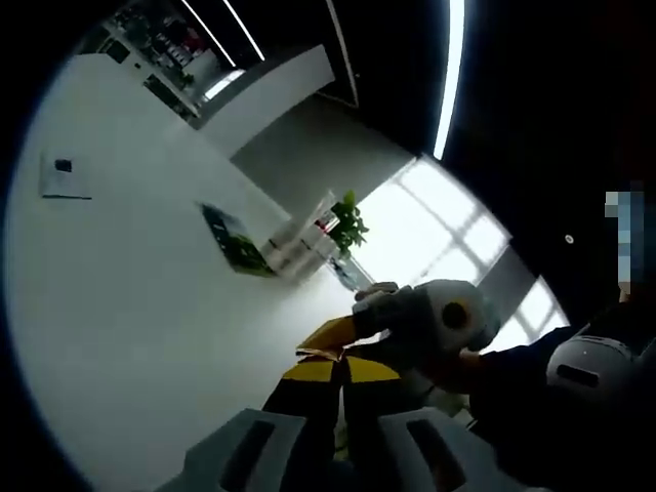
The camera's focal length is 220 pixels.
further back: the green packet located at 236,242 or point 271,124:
Point 271,124.
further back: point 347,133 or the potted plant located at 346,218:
Point 347,133.
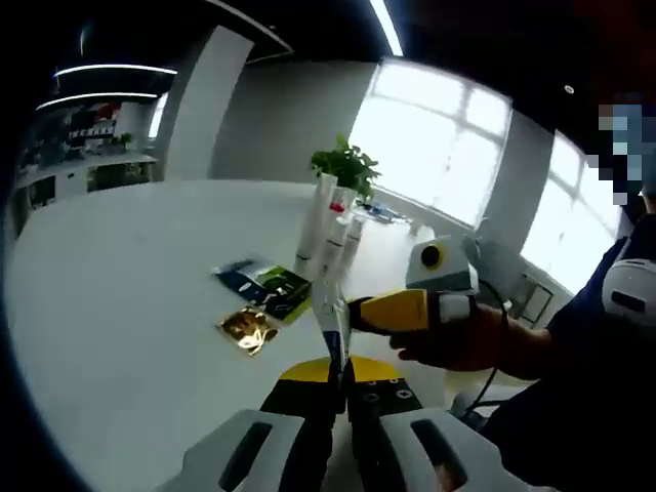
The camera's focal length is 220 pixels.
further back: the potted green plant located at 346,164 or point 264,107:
Point 264,107.
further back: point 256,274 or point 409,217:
Point 409,217.
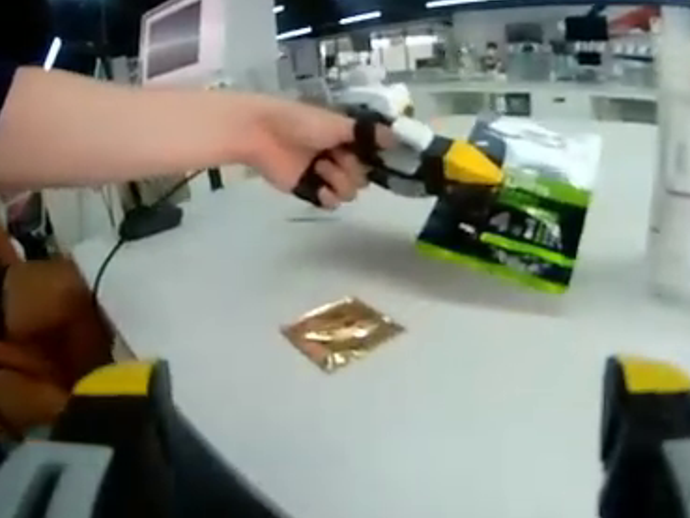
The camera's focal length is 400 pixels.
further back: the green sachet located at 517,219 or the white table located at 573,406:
The green sachet.
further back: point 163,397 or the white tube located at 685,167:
The white tube located at 685,167.
